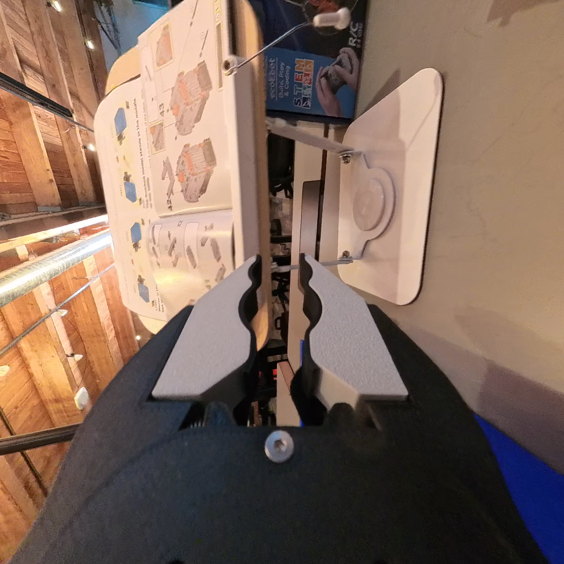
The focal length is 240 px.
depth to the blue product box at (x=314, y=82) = 298 millimetres
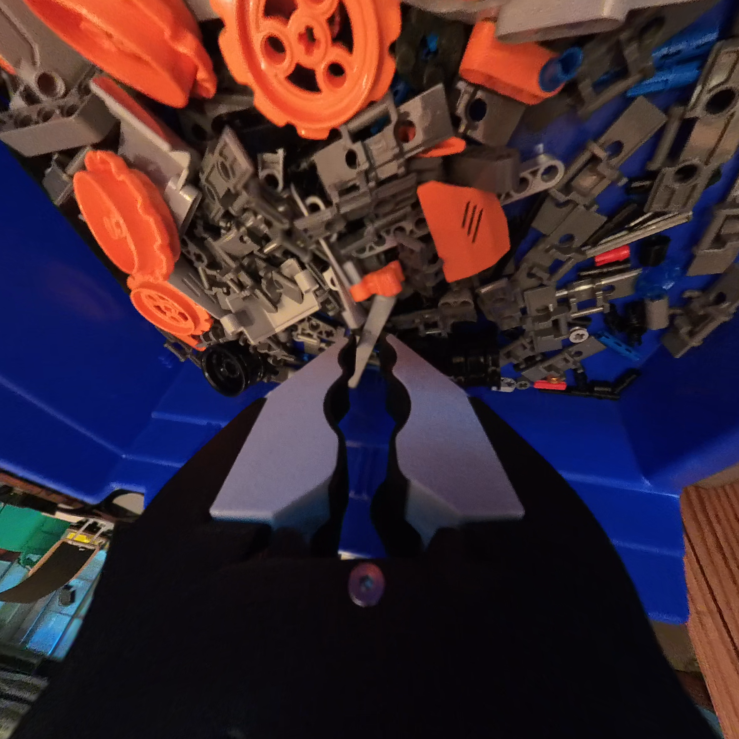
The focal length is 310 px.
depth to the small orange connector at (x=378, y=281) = 117 millimetres
